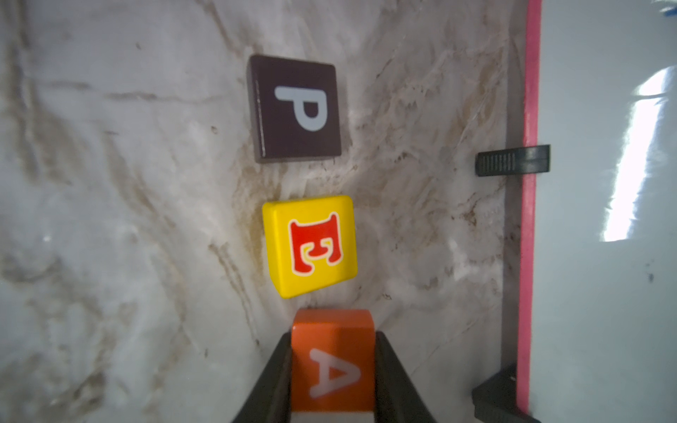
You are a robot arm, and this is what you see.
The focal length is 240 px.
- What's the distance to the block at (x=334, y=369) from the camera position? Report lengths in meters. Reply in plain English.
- From the viewpoint of this photo, the block at (x=334, y=369) is 0.084m away.
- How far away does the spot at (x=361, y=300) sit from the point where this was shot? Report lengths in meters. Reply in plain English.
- Looking through the camera, the spot at (x=361, y=300) is about 0.113m away.
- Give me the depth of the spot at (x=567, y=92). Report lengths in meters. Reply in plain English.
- The spot at (x=567, y=92) is at a depth of 0.120m.
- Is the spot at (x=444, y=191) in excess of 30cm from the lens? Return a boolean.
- false
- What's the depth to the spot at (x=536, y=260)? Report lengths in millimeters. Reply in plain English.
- Seen from the camera, the spot at (x=536, y=260) lies at a depth of 131mm.
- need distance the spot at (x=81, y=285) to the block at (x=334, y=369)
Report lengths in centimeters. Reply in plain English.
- Taking depth into account, the spot at (x=81, y=285) and the block at (x=334, y=369) are 8.3cm apart.
